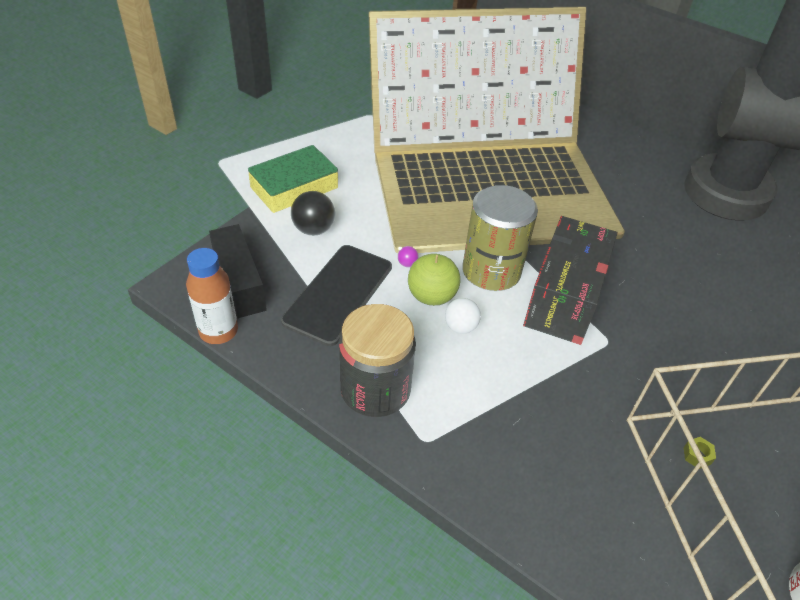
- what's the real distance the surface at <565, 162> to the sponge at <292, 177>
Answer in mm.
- 396 millimetres.
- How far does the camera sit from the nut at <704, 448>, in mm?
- 689 millimetres.
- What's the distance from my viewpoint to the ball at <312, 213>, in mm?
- 839 millimetres.
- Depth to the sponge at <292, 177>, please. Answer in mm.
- 905 millimetres.
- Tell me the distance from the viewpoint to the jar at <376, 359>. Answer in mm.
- 628 millimetres.
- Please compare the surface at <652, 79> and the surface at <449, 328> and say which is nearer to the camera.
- The surface at <449, 328>.
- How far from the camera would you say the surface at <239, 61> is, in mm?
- 2282 millimetres.
